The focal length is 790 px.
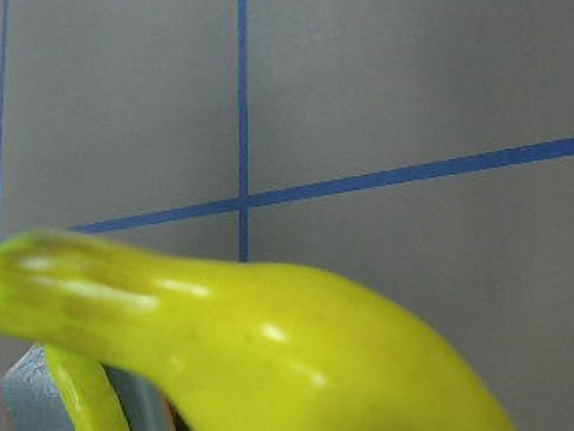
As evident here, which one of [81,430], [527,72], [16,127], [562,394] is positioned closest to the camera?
[562,394]

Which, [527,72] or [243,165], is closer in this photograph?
[527,72]

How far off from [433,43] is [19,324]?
39.7cm

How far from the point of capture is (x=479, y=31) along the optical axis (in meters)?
0.495

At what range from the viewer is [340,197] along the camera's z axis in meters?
0.565

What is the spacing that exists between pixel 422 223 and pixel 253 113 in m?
0.195

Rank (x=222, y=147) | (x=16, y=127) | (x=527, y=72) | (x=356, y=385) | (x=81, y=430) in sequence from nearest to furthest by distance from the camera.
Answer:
(x=356, y=385) → (x=527, y=72) → (x=81, y=430) → (x=222, y=147) → (x=16, y=127)

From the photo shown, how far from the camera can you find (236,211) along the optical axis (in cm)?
64.4

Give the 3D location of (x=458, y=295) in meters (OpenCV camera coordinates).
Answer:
(0.107, 0.050, 0.484)

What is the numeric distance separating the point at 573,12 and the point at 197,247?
14.22 inches

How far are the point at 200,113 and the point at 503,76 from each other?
11.64 inches

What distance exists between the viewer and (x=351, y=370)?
0.452 feet

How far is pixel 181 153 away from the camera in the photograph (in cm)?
70.3

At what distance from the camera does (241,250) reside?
636 millimetres

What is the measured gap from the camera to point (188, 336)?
15.4 cm

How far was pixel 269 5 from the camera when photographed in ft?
2.112

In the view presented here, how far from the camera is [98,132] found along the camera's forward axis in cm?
80.3

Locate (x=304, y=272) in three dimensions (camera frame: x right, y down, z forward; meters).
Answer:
(0.004, 0.012, 0.165)

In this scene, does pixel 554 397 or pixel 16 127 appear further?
pixel 16 127

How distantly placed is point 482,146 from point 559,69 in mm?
66

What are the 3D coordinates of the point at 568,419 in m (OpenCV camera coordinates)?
(0.156, 0.114, 0.423)

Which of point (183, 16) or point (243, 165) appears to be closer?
point (243, 165)

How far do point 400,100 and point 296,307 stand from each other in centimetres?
40.6
